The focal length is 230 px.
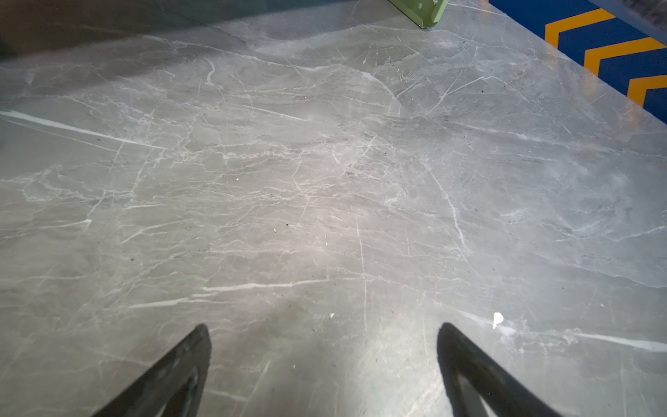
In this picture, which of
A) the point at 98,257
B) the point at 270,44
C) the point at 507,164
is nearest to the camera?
the point at 98,257

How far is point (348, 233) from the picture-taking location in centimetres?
18.8

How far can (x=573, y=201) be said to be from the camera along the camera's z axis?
24.7cm

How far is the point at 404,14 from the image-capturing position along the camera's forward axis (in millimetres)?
372

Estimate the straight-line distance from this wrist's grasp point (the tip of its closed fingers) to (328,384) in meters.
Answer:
0.070

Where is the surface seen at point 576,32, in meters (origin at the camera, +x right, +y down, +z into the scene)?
(0.460, -0.294, 0.428)

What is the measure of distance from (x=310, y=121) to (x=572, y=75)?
44.5 centimetres

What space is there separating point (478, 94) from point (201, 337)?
1.226 feet

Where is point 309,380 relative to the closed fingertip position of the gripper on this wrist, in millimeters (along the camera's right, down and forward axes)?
(-9, 49, 48)

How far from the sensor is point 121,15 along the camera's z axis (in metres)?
0.258

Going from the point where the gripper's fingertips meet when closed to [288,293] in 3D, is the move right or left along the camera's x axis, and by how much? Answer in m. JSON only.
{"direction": "left", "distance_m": 0.024}

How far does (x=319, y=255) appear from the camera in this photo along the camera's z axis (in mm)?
176

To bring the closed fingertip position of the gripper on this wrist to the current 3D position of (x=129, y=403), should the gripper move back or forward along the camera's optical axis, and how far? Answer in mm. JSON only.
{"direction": "back", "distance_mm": 36}

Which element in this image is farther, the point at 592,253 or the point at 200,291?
the point at 592,253

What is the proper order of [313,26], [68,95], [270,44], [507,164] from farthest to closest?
[313,26], [270,44], [507,164], [68,95]

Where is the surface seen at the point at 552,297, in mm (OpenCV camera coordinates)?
(188, 72, 193)

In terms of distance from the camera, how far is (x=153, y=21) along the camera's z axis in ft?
0.864

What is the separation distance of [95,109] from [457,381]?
30.2 centimetres

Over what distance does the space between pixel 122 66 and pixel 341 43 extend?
0.242 m

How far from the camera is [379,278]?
176 millimetres

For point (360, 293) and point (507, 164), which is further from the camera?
point (507, 164)

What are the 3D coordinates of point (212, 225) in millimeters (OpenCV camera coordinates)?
(-83, 14, 173)

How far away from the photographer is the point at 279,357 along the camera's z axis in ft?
0.473

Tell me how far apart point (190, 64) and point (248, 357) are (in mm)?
262

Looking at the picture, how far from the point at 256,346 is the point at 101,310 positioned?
0.094m

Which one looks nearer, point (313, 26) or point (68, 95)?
point (68, 95)

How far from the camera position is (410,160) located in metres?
0.234
